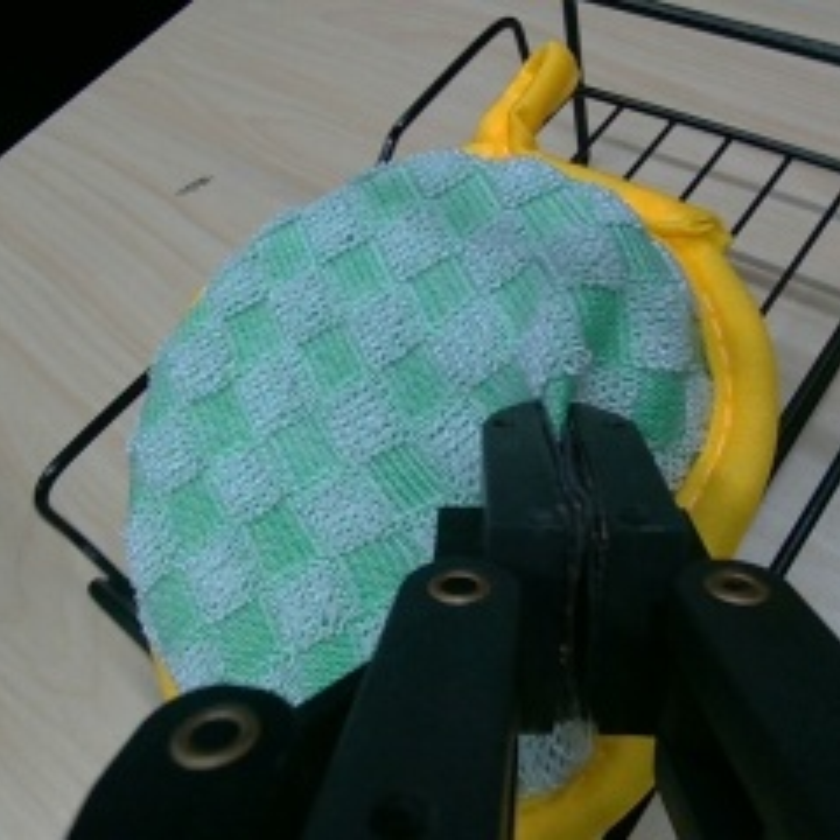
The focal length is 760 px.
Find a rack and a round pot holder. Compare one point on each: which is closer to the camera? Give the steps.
Rack: at (789, 285), depth ≈ 22.5 cm
Round pot holder: at (488, 281), depth ≈ 12.5 cm
Compare the depths: 12.5 < 22.5
Closer: round pot holder
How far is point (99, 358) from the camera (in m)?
0.27
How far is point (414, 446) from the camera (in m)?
0.12
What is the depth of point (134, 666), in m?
0.21
